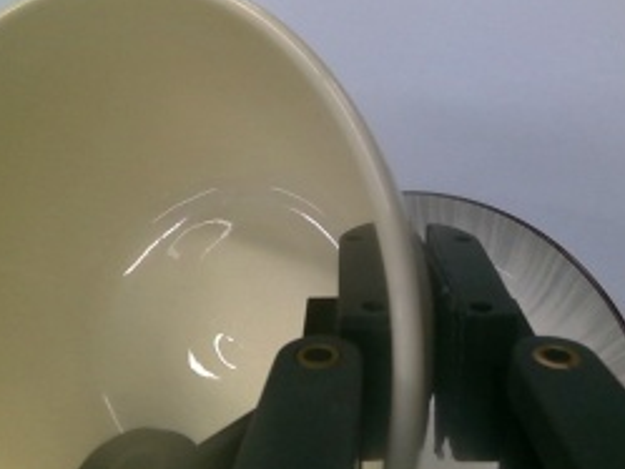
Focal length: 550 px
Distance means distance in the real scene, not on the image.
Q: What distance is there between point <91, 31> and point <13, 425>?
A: 11.6 centimetres
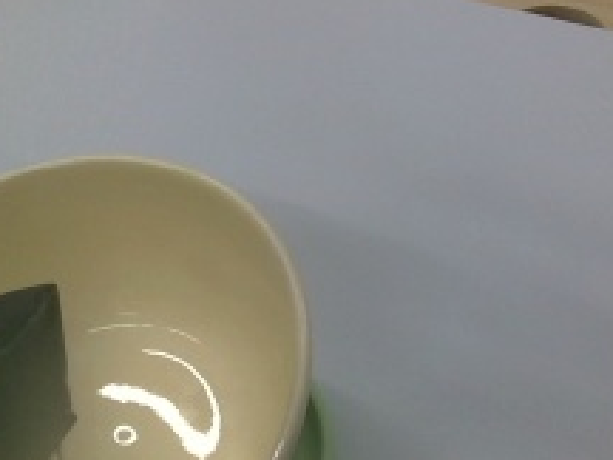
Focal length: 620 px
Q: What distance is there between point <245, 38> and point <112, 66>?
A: 6.8 centimetres
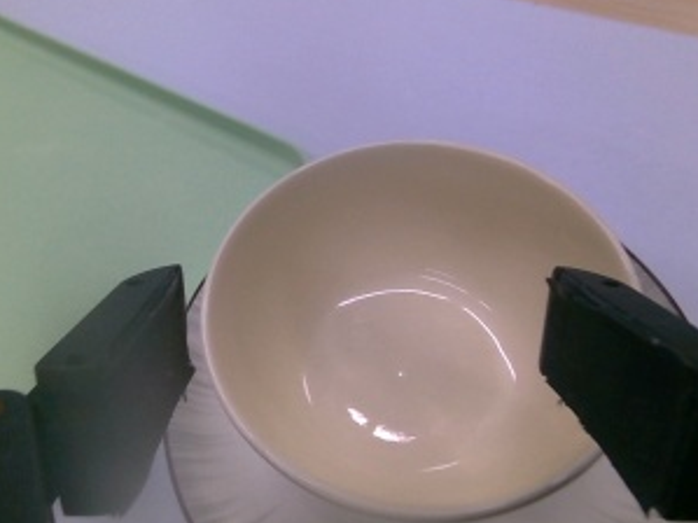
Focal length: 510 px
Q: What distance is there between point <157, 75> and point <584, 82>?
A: 27.7 centimetres
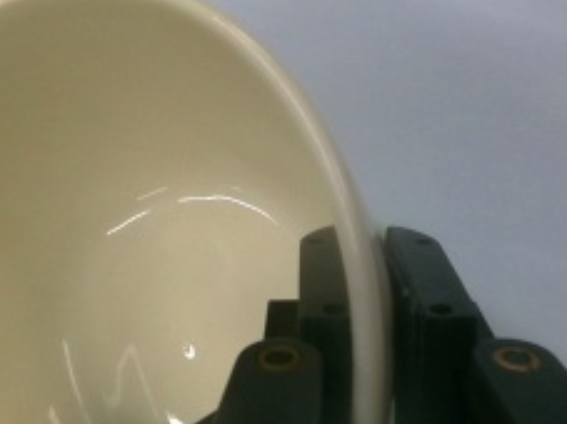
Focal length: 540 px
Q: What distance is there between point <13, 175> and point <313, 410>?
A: 11.3 centimetres
